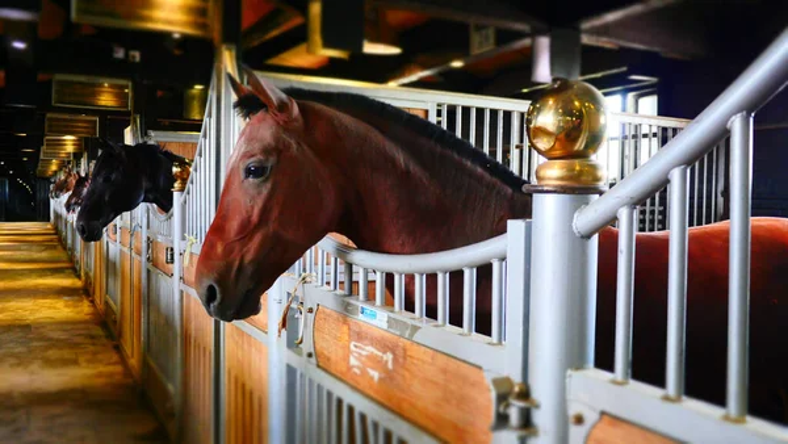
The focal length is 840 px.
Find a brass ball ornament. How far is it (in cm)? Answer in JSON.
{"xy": [568, 133], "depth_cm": 133.7}
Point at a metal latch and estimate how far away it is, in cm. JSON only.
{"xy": [511, 406], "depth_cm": 142.0}
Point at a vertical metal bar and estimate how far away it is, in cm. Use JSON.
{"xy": [738, 264], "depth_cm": 117.5}
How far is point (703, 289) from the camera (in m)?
2.074
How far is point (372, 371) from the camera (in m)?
1.857
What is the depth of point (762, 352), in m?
2.040
